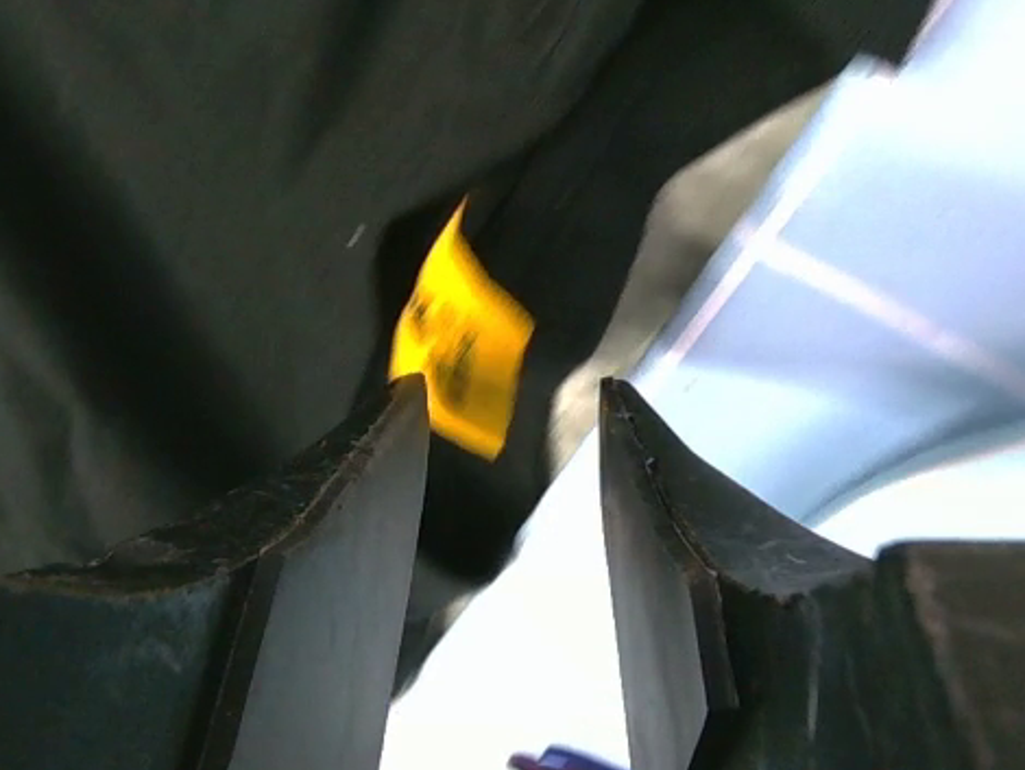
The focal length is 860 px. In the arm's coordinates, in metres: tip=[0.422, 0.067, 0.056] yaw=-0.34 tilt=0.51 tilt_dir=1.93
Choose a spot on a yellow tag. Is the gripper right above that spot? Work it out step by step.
Yellow tag: at (459, 337)
Where the gripper would land: (569, 313)
Gap right in the picture ≈ -0.011 m
Gap up in the picture ≈ 0.008 m, after correcting for the viewing angle (in raw pixels, the point is below the landing spot)
Picture right, in the arm's axes = (cos(yaw), sin(yaw)) = (cos(-0.34), sin(-0.34)) = (0.943, -0.333)
Picture up, in the arm's axes = (-sin(yaw), cos(yaw)) = (0.333, 0.943)
Move = gap right × picture right + gap up × picture up = -0.011 × (0.943, -0.333) + 0.008 × (0.333, 0.943) = (-0.008, 0.011) m
Goal = tip + move = (0.422, 0.067) + (-0.008, 0.011) = (0.414, 0.078) m
Distance to move = √((-0.008)² + 0.011²) = 0.014 m
Lined up (within 0.02 m)? 0.014 < 0.02, so yes
